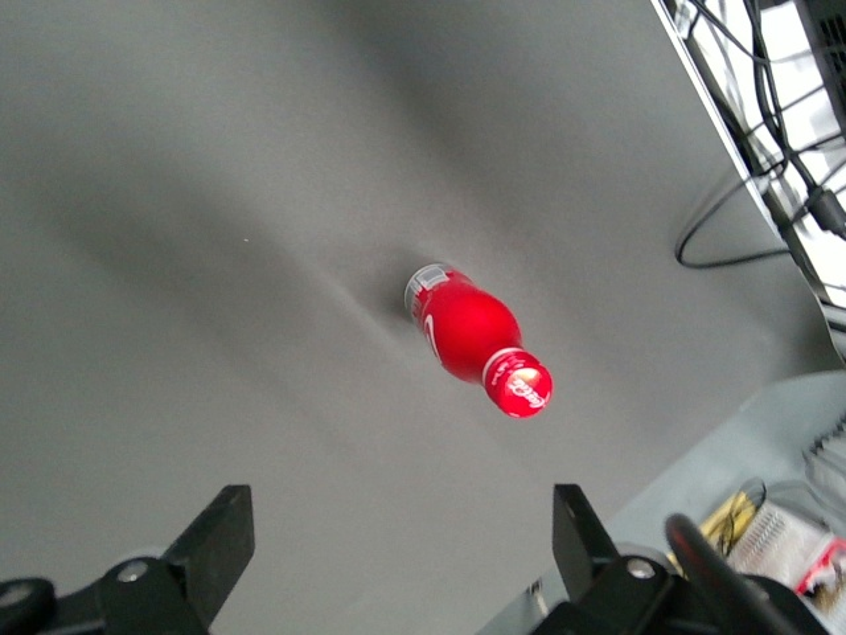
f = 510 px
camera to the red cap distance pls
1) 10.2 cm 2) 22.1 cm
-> 2) 22.1 cm
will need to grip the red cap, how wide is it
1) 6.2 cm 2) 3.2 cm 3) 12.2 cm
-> 2) 3.2 cm
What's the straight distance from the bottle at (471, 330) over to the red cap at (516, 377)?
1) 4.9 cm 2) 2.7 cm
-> 1) 4.9 cm
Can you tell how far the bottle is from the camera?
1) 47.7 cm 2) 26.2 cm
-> 2) 26.2 cm
